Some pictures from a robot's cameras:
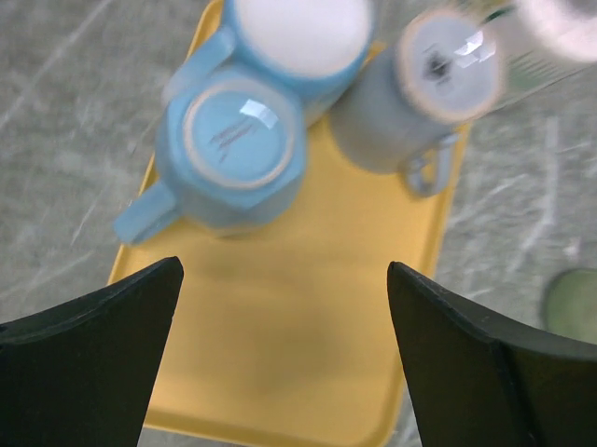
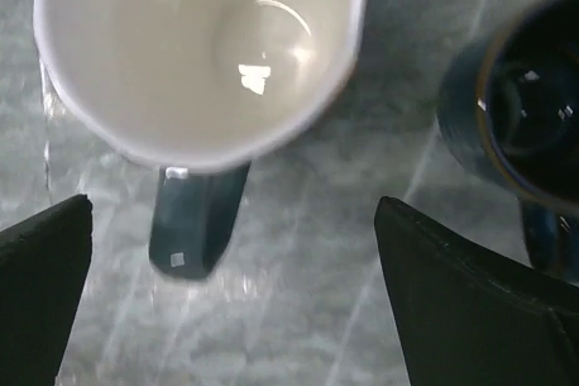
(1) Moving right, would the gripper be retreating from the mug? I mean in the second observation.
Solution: No
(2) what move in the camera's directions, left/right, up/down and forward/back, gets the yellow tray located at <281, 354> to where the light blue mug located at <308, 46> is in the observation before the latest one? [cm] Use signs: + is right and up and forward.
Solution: (1.7, 18.5, -7.7)
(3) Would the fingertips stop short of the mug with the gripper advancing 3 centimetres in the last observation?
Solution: Yes
